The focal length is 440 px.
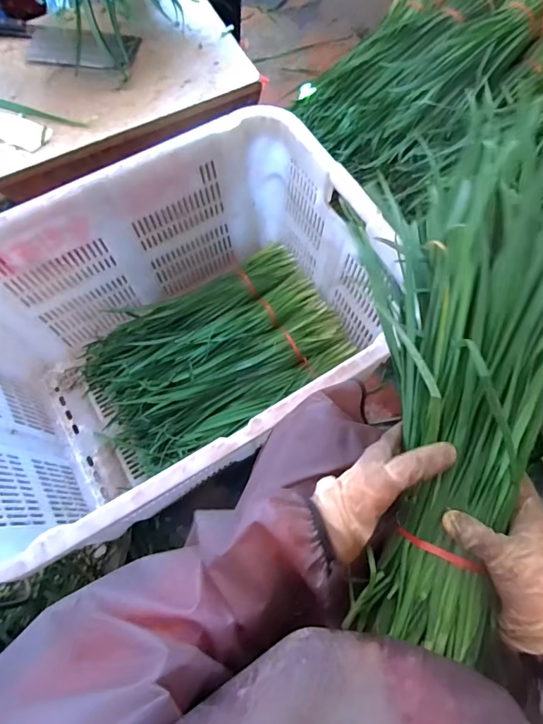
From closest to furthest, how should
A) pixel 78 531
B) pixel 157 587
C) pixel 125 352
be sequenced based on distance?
1. pixel 157 587
2. pixel 78 531
3. pixel 125 352

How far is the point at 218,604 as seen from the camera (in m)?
0.301

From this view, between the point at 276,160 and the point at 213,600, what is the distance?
0.713 metres

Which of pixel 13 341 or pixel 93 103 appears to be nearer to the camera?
pixel 93 103

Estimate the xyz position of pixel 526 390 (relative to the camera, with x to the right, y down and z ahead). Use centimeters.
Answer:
(19.4, 2.1, 32.8)

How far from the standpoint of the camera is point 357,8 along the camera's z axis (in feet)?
3.909

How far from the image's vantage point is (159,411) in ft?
2.646

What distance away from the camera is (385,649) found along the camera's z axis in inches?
11.26

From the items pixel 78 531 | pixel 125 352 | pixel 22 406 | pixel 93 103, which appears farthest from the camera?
pixel 125 352

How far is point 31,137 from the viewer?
2.268ft

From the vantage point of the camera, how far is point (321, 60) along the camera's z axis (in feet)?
4.098

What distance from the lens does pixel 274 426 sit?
0.527 meters

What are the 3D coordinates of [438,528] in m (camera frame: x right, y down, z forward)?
(0.130, 0.128, 0.337)

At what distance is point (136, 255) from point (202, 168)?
204 millimetres

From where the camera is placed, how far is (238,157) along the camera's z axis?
2.537ft

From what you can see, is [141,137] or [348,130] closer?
[141,137]

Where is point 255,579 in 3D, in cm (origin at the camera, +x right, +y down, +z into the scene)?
(-1.0, 14.8, 30.2)

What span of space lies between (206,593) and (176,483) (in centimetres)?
22.5

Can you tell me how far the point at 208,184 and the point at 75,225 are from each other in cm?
23.7

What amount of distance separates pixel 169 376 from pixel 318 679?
2.060 feet

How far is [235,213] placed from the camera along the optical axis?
0.888 m

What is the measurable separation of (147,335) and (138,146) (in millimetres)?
339

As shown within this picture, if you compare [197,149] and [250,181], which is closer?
[197,149]
